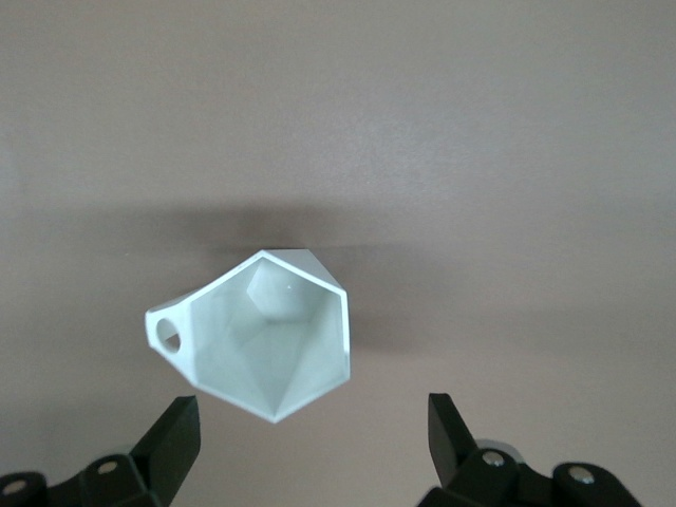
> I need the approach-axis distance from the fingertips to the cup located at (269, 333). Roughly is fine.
around 10 centimetres
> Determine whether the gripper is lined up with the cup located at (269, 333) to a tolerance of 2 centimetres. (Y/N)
N
